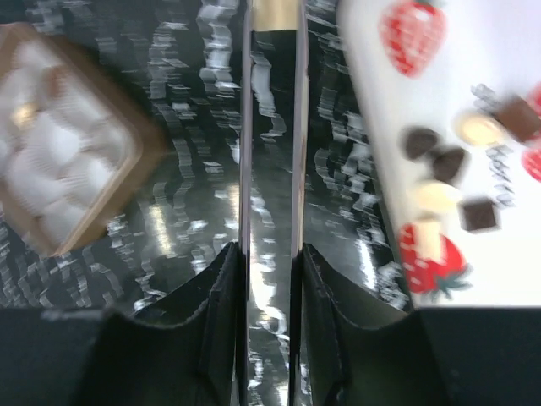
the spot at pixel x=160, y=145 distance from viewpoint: 35.9 cm
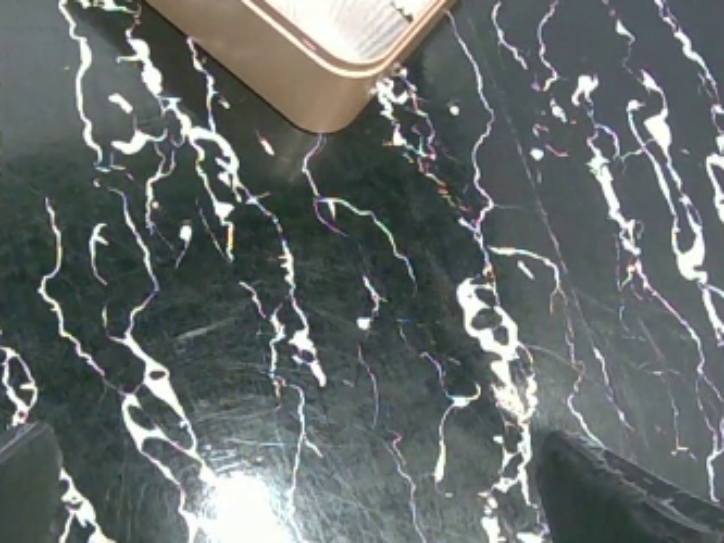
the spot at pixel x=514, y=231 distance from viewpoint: 43.2 cm
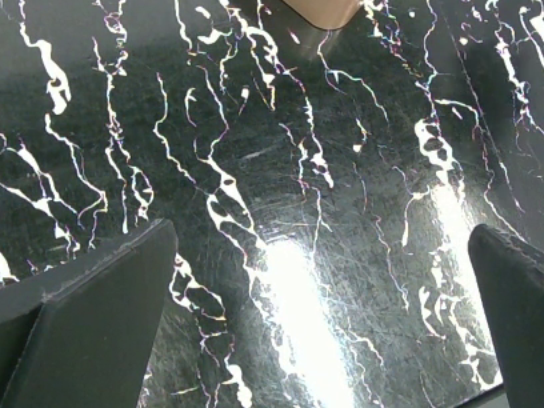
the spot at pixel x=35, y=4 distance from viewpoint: 35.9 cm
